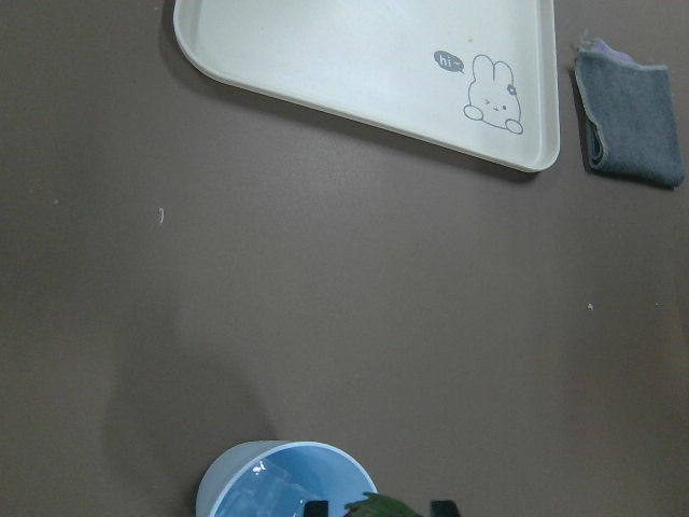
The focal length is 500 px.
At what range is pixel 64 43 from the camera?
0.909 feet

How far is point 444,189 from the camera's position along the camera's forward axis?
0.369m

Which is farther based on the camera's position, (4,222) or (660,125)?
(660,125)

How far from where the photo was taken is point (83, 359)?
251 millimetres

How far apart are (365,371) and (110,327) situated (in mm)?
149

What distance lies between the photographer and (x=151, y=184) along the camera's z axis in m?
0.282

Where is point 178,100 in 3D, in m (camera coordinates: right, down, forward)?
(-0.099, -0.096, 0.298)

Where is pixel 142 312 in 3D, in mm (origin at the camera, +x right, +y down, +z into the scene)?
(-108, 27, 267)

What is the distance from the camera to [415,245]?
34.8 centimetres

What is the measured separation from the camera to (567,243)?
0.411 m

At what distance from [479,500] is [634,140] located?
1.135 ft

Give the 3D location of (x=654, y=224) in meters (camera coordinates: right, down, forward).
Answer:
(0.286, -0.034, 0.463)

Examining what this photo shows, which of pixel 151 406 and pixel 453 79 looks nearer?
pixel 151 406

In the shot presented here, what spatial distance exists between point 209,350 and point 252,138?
0.132 metres

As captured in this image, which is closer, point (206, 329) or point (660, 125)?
point (206, 329)

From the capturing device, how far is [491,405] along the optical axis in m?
0.347

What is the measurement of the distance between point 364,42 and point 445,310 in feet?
0.661

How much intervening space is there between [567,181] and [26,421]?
1.363 ft

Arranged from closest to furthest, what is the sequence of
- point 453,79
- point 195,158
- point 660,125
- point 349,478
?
point 349,478
point 195,158
point 453,79
point 660,125

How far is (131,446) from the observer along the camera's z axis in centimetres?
25.2

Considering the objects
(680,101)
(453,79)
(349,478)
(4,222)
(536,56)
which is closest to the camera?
(349,478)

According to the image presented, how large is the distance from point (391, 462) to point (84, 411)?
0.176m

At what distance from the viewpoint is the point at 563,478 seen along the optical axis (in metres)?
0.360
